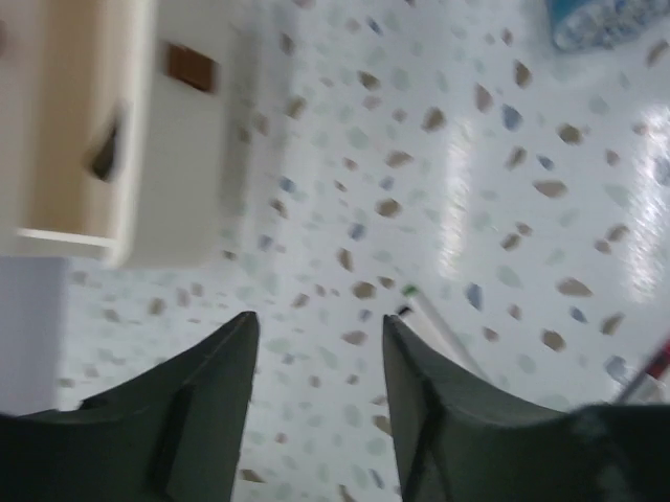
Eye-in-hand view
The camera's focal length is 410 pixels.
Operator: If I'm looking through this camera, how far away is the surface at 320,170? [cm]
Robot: approx. 36.2 cm
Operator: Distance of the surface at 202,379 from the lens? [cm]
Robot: approx. 8.6 cm
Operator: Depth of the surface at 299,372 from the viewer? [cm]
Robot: approx. 36.6 cm
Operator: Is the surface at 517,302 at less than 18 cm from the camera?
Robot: no
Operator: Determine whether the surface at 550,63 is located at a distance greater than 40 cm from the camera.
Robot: no
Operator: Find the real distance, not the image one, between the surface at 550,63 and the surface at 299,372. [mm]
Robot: approx. 318 mm
